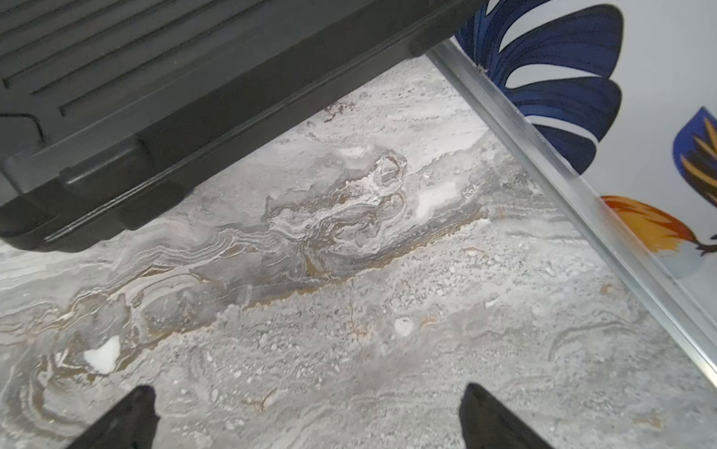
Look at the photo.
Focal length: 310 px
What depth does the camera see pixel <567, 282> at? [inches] 8.2 inches.
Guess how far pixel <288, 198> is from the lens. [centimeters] 20.8 centimeters.
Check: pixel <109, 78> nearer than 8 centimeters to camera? No.
